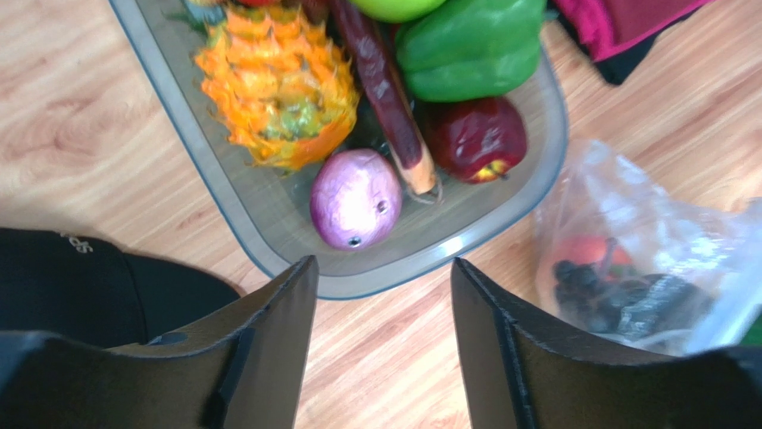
[request] How far is it, along the gripper's heading, from the fingertips to the orange spiky fruit at (278, 81) (cm)?
[reply] 12.4
[request] How far is the green pepper at (469, 48) from where the picture was taken (cm)?
[reply] 22.6
[request] Does the green pepper at (469, 48) lie left or right of the jaws?
[reply] right
